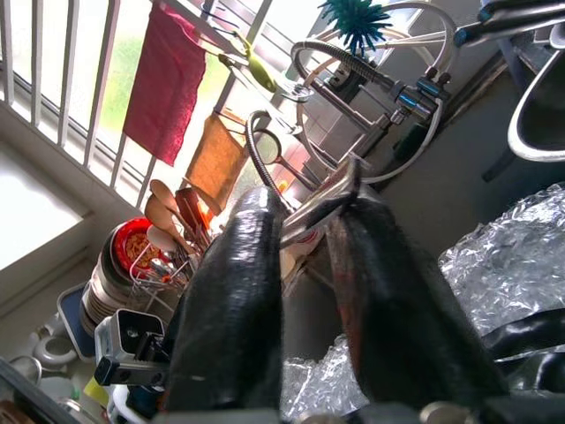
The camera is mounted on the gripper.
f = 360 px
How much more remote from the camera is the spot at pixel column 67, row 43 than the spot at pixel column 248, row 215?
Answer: ~0.794 metres
